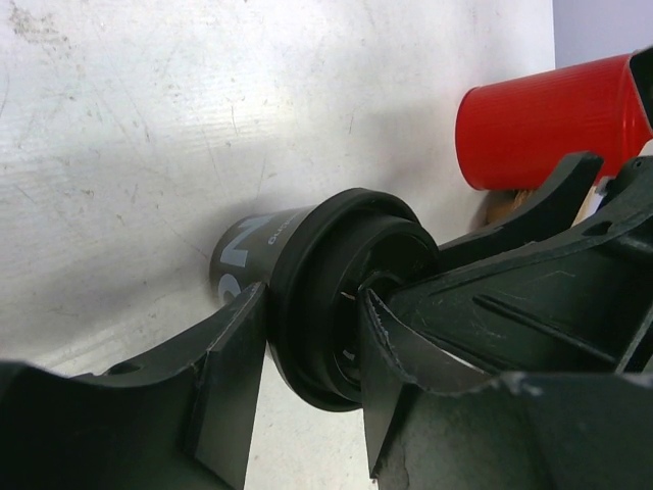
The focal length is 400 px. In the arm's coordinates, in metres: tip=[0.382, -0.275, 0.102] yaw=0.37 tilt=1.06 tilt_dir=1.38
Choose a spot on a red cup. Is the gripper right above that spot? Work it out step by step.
Red cup: at (517, 125)
Going straight down, the gripper lands at: (237, 281)
Offset right in the image: about 0.261 m
Offset up in the image: about 0.115 m
Image right, in the arm's axes = (cos(yaw), sin(yaw)) = (cos(0.37), sin(0.37)) = (0.932, 0.362)
Image up, in the arm's axes = (-sin(yaw), cos(yaw)) = (-0.362, 0.932)
Move = offset right * image right + offset up * image up = 0.261 * (0.932, 0.362) + 0.115 * (-0.362, 0.932) = (0.202, 0.202) m
New position = tip + move = (0.382, -0.275) + (0.202, 0.202) = (0.584, -0.073) m
Distance to move = sqrt(0.202^2 + 0.202^2) = 0.286 m
Lined up (within 0.02 m)? 0.286 >= 0.02, so no
